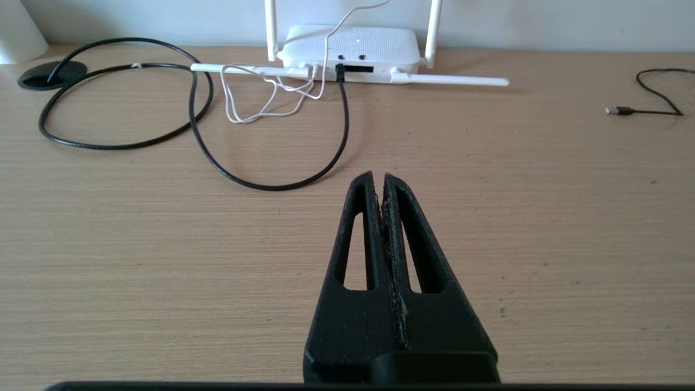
Prompt: From where this photo was taken, how far away is the router at (350, 49)?
Response: 20.6 inches.

Prompt: Report the point-to-point distance between the router at (350, 49) and pixel (100, 136).
Response: About 14.0 inches apart.

Prompt: From this vantage point, how far off is pixel (361, 164)?
Response: 16.0 inches, roughly.

